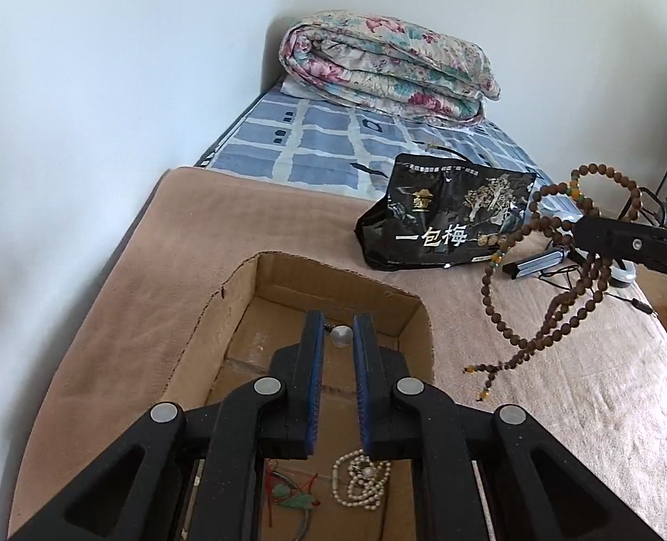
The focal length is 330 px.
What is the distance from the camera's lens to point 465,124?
1.02 m

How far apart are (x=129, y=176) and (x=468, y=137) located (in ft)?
3.47

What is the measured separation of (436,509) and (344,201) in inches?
18.83

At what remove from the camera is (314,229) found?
44.4 centimetres

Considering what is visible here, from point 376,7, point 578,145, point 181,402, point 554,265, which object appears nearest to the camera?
point 181,402

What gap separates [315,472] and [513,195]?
0.41m

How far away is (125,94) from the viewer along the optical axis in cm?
27.7

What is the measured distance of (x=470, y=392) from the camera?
0.30 m

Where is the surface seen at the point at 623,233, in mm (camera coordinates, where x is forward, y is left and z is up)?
(113, -137, 13)

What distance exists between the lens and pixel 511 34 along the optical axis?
112.0 centimetres

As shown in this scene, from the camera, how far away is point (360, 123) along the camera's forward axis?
0.85 metres

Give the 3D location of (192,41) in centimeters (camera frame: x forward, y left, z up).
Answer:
(38.6, 21.7, 34.1)

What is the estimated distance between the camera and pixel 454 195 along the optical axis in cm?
38.0

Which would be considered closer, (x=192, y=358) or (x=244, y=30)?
(x=192, y=358)

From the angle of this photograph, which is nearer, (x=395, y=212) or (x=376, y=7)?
(x=395, y=212)

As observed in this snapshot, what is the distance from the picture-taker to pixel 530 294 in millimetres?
437

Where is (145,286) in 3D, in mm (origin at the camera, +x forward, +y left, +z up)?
(311, 197, -21)

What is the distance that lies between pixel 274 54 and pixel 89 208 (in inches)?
36.86

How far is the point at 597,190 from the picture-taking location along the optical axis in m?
1.62

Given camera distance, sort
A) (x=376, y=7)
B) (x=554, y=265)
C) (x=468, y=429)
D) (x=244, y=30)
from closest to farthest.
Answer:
(x=468, y=429), (x=554, y=265), (x=244, y=30), (x=376, y=7)

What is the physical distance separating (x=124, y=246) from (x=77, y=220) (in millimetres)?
104

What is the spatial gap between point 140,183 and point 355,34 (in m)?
0.78

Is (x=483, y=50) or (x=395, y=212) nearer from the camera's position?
(x=395, y=212)
